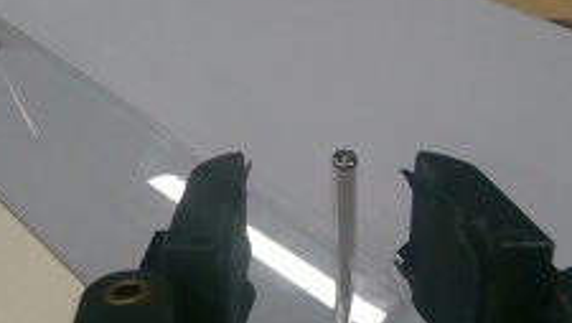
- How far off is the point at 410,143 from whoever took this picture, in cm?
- 23 cm
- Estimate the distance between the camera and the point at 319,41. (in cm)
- 27 cm
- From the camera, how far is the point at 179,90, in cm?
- 25 cm
